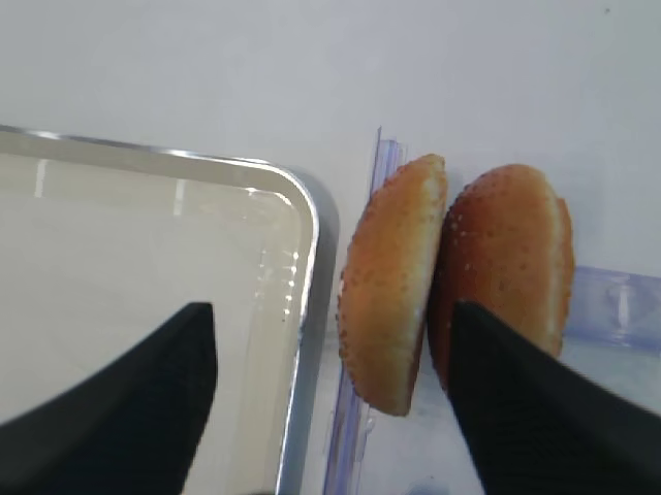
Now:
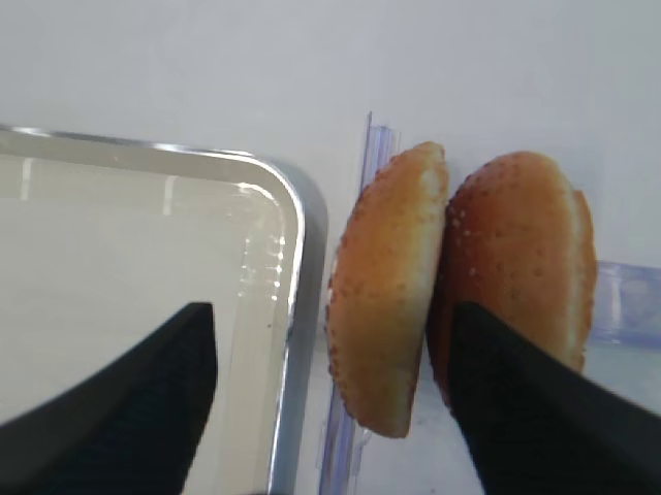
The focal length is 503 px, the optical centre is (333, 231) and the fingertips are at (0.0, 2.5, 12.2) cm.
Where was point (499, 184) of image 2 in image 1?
[492, 191]
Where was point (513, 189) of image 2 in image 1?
[504, 196]
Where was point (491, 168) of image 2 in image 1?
[486, 178]
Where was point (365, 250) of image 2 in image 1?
[373, 244]
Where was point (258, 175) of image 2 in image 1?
[276, 182]
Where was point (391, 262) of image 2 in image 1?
[396, 255]
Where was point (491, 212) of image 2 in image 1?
[484, 216]
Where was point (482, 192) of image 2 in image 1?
[478, 198]
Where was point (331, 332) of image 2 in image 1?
[341, 317]
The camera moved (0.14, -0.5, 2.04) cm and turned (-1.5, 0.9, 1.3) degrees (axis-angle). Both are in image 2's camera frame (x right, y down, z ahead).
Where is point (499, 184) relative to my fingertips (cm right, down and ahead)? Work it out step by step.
Match in image 1: (492, 191)
Lens distortion: small
Without the rotation = (492, 191) rotated by (1.5, -0.9, -1.3) degrees = (483, 174)
Disparity in x = 483 - 499 = -16 px
Pixels from centre = 483 - 333 = 150 px
Depth = (focal length * move right - pixels from centre * move ahead) / disparity = (503 * 0.14 - 150 * 2.04) / (-16) = (70.42 - 306) / (-16) = -235.58 / (-16) = 14.7 cm
Right of the camera = (x - centre x) * depth / focal length = (499 - 333) * 14.7 / 503 = 4.9 cm
Down from the camera = (y - centre y) * depth / focal length = (184 - 231) * 14.7 / 503 = -1.4 cm
Offset = (right, down, depth) - fingertips = (4.9, -1.4, 14.7) - (0.0, 2.5, 12.2) = (4.9, -3.9, 2.5) cm
Between the fingers? no
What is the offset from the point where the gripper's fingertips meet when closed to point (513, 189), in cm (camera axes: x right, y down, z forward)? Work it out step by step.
Match in image 1: (504, 196)
Lens distortion: small
Without the rotation = (504, 196) rotated by (1.5, -0.9, -1.3) degrees = (495, 179)
Disparity in x = 495 - 513 = -18 px
Pixels from centre = 495 - 333 = 162 px
Depth = (focal length * move right - pixels from centre * move ahead) / disparity = (503 * 0.14 - 162 * 2.04) / (-18) = (70.42 - 330.48) / (-18) = -260.06 / (-18) = 14.4 cm
Right of the camera = (x - centre x) * depth / focal length = (513 - 333) * 14.4 / 503 = 5.2 cm
Down from the camera = (y - centre y) * depth / focal length = (189 - 231) * 14.4 / 503 = -1.2 cm
Offset = (right, down, depth) - fingertips = (5.2, -1.2, 14.4) - (0.0, 2.5, 12.2) = (5.2, -3.7, 2.2) cm
Between the fingers? no
